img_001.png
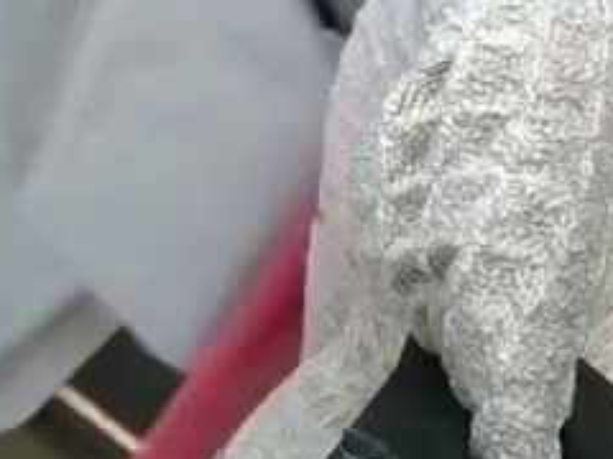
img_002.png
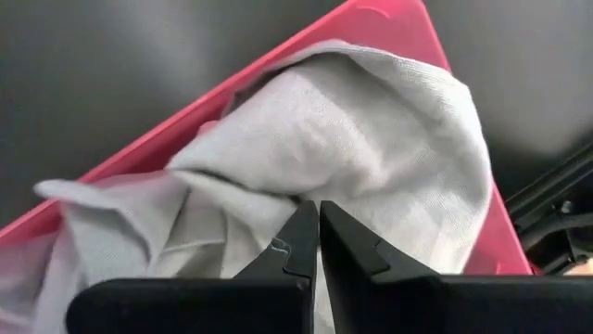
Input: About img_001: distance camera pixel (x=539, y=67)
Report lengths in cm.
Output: 8.5 centimeters
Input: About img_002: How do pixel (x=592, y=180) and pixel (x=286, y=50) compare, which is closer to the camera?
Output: Pixel (x=286, y=50)
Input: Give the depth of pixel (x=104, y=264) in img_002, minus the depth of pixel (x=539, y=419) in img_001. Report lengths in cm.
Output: 2.6 centimeters
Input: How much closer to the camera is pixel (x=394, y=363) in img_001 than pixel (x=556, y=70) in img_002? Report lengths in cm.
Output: 10.7 centimeters
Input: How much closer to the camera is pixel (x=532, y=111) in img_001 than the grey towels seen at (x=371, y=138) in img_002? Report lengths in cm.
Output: 2.8 centimeters
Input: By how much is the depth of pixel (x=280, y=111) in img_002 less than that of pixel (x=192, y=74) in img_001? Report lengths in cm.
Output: 15.1 centimeters
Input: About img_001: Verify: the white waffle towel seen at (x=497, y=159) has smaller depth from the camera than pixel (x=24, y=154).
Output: Yes
